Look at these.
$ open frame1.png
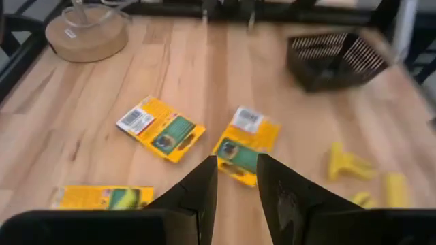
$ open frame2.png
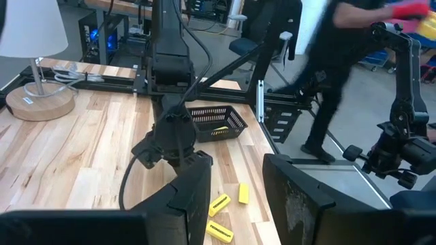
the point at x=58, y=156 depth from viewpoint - 48.3 cm.
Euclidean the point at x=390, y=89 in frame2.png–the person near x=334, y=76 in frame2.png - 482.5 cm.
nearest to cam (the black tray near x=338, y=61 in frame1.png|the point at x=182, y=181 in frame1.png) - The point at x=182, y=181 in frame1.png.
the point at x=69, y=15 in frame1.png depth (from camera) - 42.8 cm.
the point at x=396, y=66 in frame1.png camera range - 45.8 cm.
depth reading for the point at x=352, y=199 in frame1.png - 28.3 cm.
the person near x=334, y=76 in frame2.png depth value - 84.2 cm.
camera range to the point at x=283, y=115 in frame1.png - 36.4 cm.
